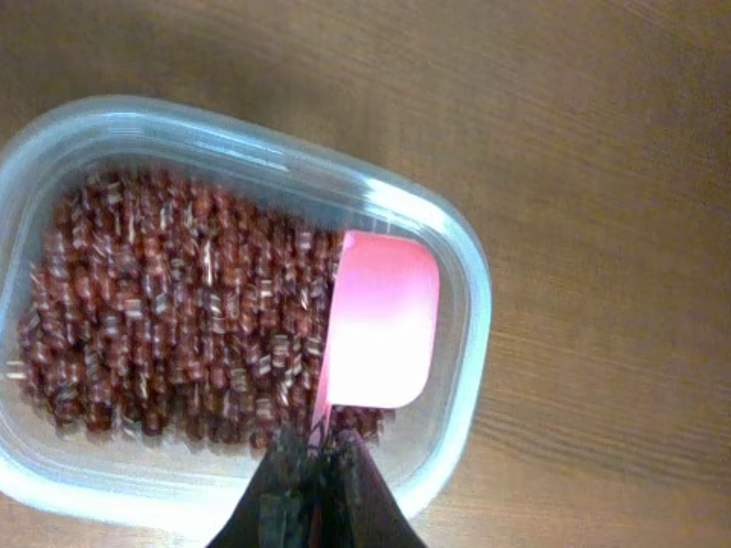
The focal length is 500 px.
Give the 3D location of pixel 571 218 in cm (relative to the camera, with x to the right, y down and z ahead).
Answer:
(11.6, -3.2, 29.0)

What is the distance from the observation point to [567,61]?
28.9cm

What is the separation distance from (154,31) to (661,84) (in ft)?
0.968

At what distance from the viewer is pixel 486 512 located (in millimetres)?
269

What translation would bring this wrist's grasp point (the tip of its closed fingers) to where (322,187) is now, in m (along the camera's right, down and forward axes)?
(-0.006, -0.062, 0.064)

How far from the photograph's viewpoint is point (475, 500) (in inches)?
10.46

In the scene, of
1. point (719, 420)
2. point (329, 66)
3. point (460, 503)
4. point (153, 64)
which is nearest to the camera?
point (153, 64)

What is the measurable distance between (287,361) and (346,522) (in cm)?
12.6

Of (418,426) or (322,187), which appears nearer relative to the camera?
(322,187)

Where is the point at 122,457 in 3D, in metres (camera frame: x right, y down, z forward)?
(-0.078, 0.059, 0.152)

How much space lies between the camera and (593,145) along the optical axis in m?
0.296

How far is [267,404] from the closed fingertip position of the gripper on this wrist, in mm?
91

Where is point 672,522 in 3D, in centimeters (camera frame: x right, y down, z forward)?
(19.0, 15.5, 32.2)

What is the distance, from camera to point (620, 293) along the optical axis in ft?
0.998

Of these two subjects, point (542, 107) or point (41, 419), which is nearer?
point (41, 419)

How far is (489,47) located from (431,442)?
0.207 meters

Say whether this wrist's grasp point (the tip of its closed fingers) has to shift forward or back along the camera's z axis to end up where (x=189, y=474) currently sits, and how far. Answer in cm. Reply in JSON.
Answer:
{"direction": "forward", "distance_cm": 6.7}

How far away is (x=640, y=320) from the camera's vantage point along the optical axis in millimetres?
310

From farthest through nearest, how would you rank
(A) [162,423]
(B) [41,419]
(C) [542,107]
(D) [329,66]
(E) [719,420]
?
(E) [719,420]
(C) [542,107]
(D) [329,66]
(A) [162,423]
(B) [41,419]

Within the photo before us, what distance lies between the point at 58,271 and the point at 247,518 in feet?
0.396

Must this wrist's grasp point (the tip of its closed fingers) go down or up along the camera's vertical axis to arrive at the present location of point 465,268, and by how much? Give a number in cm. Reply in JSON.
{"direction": "up", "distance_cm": 3.7}

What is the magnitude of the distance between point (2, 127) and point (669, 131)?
1.177ft

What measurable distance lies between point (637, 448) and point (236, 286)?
26.9 centimetres

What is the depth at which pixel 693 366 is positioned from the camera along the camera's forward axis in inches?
12.93

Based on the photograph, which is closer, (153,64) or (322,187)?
(322,187)

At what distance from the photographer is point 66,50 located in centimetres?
19.0

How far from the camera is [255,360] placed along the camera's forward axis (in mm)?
182
